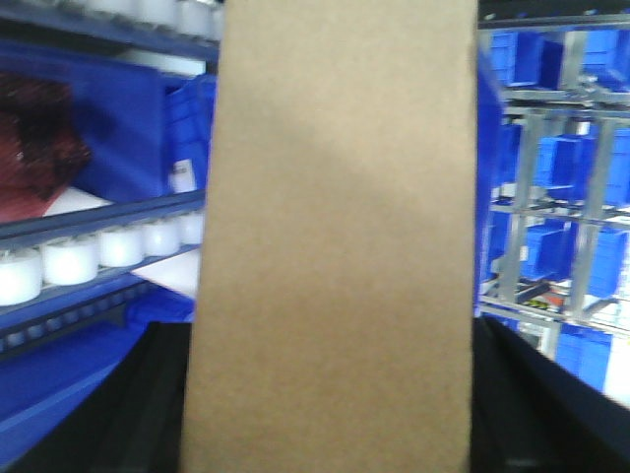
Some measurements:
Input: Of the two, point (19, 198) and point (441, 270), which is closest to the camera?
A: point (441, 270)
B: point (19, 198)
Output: A
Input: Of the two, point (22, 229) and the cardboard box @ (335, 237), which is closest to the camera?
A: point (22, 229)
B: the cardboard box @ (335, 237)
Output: B
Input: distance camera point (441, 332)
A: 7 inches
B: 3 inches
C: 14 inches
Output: B
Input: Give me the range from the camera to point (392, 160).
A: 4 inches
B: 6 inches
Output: A
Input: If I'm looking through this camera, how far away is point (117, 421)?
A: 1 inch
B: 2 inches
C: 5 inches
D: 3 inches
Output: D
